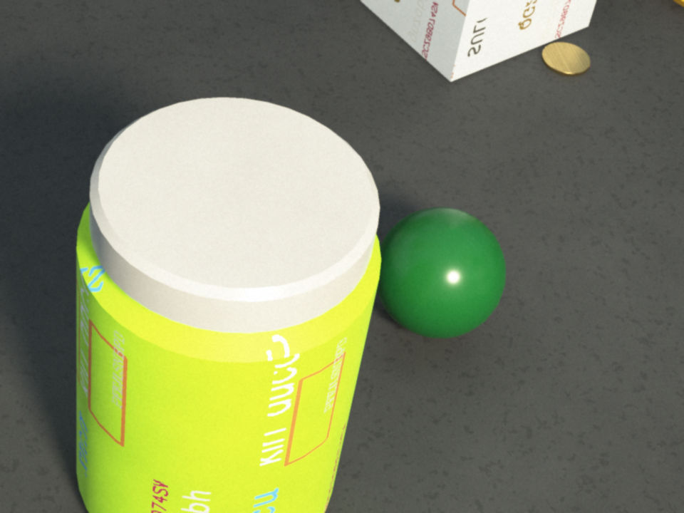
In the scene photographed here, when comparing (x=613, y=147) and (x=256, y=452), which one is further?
(x=613, y=147)

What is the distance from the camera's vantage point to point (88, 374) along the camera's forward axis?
0.371 m

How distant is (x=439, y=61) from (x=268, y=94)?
71 millimetres

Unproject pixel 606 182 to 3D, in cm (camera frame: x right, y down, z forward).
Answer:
(10.0, -2.8, 55.0)

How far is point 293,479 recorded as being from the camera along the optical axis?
0.384 metres

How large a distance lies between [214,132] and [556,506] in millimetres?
166

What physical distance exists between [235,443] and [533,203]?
211 mm

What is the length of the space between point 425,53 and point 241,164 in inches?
9.58

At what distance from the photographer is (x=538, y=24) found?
59.1 cm

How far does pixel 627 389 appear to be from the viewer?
48.1 centimetres

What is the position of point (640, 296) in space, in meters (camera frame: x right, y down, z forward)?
(0.105, 0.014, 0.511)

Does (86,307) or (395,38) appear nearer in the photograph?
(86,307)

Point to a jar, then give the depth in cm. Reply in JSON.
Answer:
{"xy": [221, 311], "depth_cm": 33.0}

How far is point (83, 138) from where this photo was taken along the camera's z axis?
52.9cm

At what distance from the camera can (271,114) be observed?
1.214 ft

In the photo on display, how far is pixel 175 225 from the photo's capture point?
13.33 inches

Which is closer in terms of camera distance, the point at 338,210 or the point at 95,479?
the point at 338,210

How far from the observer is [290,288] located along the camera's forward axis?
1.085 ft
